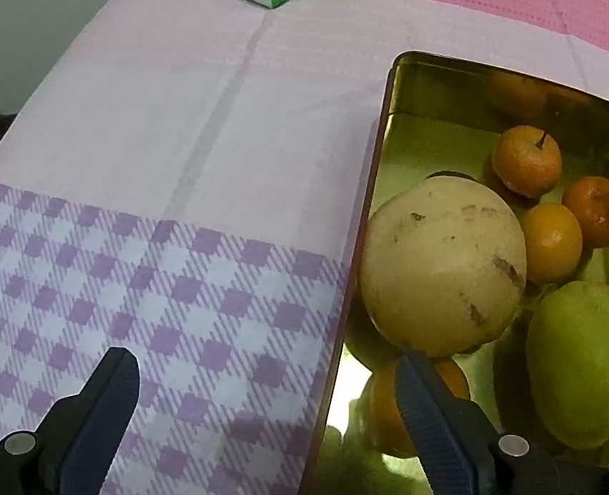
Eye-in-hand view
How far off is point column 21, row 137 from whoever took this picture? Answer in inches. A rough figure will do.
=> 10 inches.
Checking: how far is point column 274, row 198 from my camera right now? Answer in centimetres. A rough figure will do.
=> 22 centimetres.
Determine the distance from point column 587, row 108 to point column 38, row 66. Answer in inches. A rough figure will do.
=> 34 inches.
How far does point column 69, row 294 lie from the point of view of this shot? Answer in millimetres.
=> 200 millimetres.
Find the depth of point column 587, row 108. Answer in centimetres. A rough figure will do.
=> 20 centimetres.
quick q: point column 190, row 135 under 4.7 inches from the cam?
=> No.
